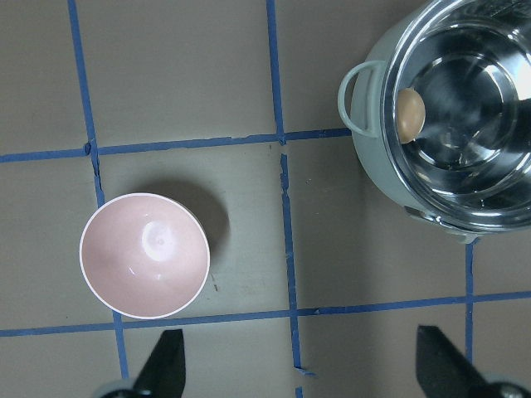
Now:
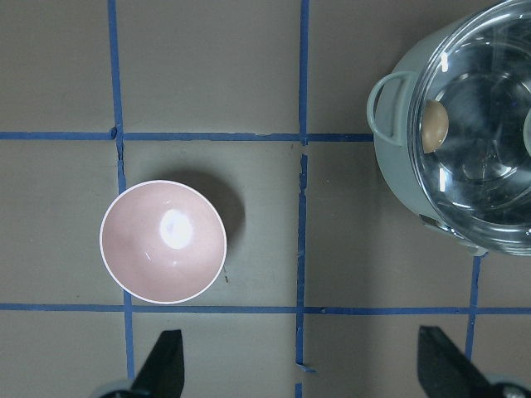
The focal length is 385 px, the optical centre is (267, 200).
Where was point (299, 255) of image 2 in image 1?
[288, 257]
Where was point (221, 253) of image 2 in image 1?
[206, 261]
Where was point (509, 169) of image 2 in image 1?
[492, 152]
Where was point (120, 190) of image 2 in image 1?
[99, 206]
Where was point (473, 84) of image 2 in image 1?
[447, 68]
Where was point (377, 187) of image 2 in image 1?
[361, 182]
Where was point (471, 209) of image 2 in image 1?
[456, 196]
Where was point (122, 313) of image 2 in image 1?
[113, 331]
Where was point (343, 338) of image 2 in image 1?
[340, 338]
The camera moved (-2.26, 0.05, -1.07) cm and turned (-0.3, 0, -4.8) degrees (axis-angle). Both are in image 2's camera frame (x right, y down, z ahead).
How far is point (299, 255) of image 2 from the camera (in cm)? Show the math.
Same point in image 1: (288, 257)
Lens distortion: small
Corrected for the turn = (288, 257) rotated by (0.3, 0, 4.8) degrees = (283, 256)
Disparity in x = 283 - 299 = -16 px
Pixels from centre = 283 - 267 = 16 px
Depth = (focal length · move right - pixels from centre · move ahead) / disparity = (385 · (-2.26) - 16 · (-1.07)) / (-16) = (-870.1 - (-17.12)) / (-16) = -852.98 / (-16) = 53.3 cm
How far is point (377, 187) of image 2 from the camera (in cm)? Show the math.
Same point in image 1: (361, 182)
Lens distortion: small
Corrected for the turn = (361, 182) rotated by (0.3, 0, 4.8) degrees = (362, 188)
Disparity in x = 362 - 377 = -15 px
Pixels from centre = 362 - 267 = 95 px
Depth = (focal length · move right - pixels from centre · move ahead) / disparity = (385 · (-2.26) - 95 · (-1.07)) / (-15) = (-870.1 - (-101.65)) / (-15) = -768.45 / (-15) = 51.2 cm
